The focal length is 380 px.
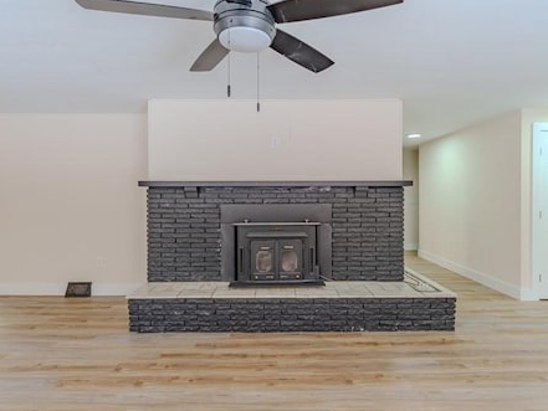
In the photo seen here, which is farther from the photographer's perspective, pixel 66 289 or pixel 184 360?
pixel 66 289

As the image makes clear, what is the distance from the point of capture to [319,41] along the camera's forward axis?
7.91ft

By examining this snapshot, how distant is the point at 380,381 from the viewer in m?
2.45

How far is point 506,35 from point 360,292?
2291mm

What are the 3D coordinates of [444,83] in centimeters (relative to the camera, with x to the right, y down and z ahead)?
(150, -108, 331)

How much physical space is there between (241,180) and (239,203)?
0.77 feet

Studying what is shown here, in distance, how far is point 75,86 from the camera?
3431 millimetres

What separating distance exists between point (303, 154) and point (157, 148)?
1559mm

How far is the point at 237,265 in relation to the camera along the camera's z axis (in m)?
3.85

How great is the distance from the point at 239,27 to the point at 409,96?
2.60 metres

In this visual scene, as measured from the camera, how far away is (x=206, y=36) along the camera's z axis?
2360 millimetres

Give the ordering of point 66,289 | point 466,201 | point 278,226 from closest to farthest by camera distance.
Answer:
point 278,226 < point 66,289 < point 466,201

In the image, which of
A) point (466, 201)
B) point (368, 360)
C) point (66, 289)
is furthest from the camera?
point (466, 201)

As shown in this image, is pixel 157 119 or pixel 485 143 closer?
pixel 157 119

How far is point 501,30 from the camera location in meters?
2.24

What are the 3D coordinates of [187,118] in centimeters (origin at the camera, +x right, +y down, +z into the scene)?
(-92, -92, 400)

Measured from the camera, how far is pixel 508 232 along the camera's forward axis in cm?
455

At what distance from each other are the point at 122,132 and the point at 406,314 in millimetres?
3740

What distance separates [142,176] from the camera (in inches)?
182

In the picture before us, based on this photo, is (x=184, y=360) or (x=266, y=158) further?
(x=266, y=158)

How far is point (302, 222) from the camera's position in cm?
388

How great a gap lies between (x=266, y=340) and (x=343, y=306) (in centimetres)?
74

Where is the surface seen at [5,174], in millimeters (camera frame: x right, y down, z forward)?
(-3275, -383, 4633)
